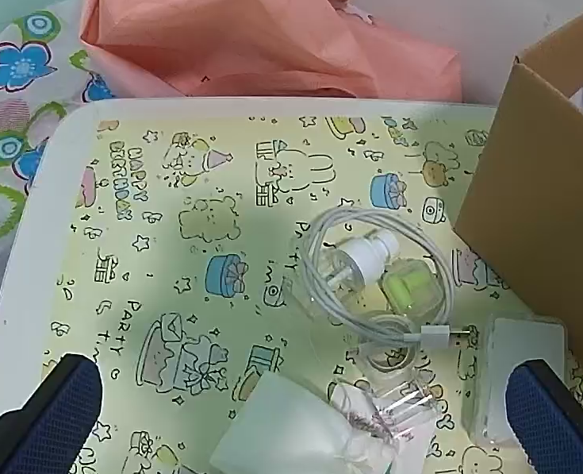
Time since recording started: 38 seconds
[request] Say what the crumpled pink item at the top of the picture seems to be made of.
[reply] Thin plastic or fabric
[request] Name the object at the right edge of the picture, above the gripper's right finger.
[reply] It is a brown box.
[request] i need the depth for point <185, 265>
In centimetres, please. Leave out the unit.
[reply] 34.1
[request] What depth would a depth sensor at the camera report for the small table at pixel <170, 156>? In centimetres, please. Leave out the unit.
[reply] 37.5
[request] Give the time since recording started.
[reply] 38 seconds
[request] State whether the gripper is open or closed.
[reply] The gripper is open.
